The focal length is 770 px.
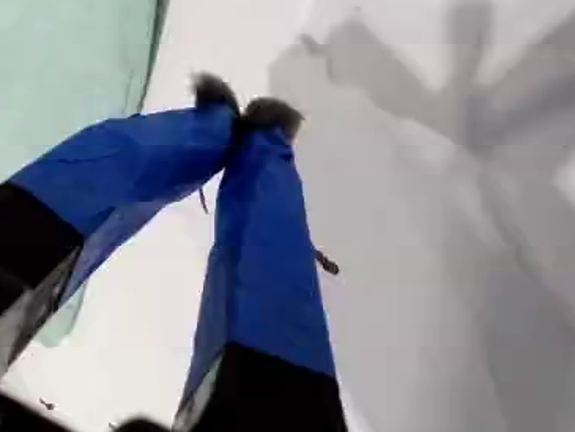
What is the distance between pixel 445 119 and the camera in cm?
17.0

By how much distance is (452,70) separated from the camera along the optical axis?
0.17 m

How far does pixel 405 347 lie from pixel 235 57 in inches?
3.46

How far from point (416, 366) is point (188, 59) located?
10.6 centimetres

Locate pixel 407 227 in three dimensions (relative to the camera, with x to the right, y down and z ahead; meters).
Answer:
(0.028, 0.003, 0.183)

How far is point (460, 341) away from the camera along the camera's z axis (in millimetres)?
178

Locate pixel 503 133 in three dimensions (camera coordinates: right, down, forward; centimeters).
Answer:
(4.4, -1.7, 16.1)

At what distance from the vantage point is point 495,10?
0.515 feet

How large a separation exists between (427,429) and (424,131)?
2.82 inches

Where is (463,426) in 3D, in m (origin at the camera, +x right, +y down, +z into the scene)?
(0.040, 0.048, 0.182)

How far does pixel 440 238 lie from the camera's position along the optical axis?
0.582ft

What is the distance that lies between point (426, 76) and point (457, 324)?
0.183 feet

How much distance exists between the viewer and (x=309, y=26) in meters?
0.19

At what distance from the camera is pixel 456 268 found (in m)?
0.18

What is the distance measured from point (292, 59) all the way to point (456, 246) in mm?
62

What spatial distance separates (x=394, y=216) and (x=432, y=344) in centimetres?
3.1

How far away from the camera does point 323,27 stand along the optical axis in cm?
18.6

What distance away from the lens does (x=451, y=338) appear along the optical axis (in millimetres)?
180
